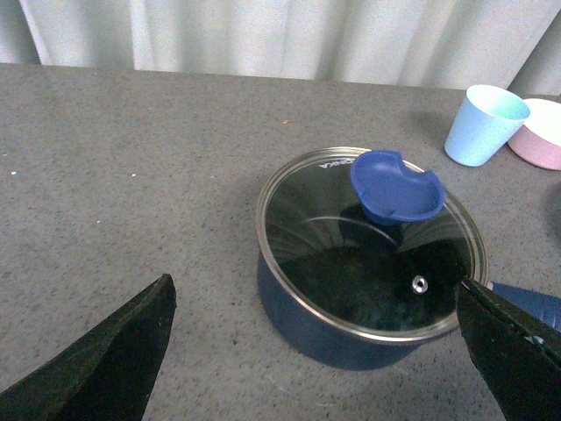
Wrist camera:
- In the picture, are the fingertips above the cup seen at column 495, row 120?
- no
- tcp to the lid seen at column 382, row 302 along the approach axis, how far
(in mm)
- roughly 86 millimetres
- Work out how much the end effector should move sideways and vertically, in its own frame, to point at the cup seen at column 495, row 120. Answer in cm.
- right: 23.9 centimetres, down: 3.5 centimetres
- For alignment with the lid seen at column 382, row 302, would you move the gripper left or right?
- right
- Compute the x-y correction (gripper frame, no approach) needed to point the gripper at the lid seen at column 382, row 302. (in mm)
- right: 56 millimetres, down: 88 millimetres
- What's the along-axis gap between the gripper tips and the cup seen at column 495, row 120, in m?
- roughly 0.320 metres
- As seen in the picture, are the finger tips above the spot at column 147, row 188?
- no
